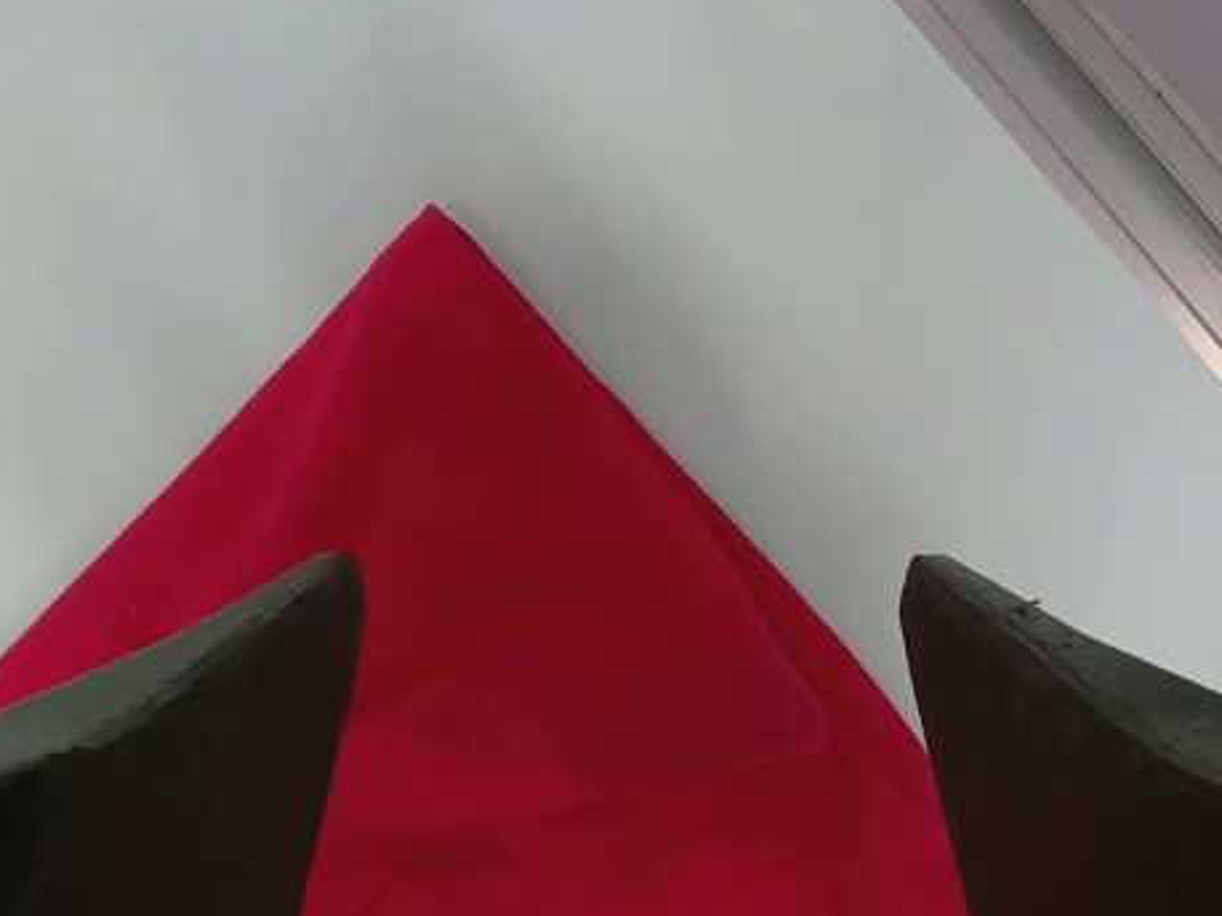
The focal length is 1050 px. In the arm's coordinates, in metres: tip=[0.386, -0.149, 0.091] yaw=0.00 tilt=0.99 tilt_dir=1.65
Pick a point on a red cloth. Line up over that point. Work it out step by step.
Red cloth: at (634, 853)
Where the gripper would land: (677, 575)
Gap right in the image ≈ -0.010 m
Gap up in the image ≈ -0.057 m
Image right, in the arm's axes = (cos(yaw), sin(yaw)) = (cos(0.00), sin(0.00)) = (1.000, 0.000)
Image up, in the arm's axes = (-sin(yaw), cos(yaw)) = (0.000, 1.000)
Move = gap right * image right + gap up * image up = -0.010 * (1.000, 0.000) + (-0.057) * (0.000, 1.000) = (-0.010, -0.057) m
Target = tip + move = (0.386, -0.149) + (-0.010, -0.057) = (0.376, -0.206) m
Distance to move = sqrt((-0.010)^2 + (-0.057)^2) = 0.058 m
Already lined up (within 0.02 m)? 0.058 >= 0.02, so no
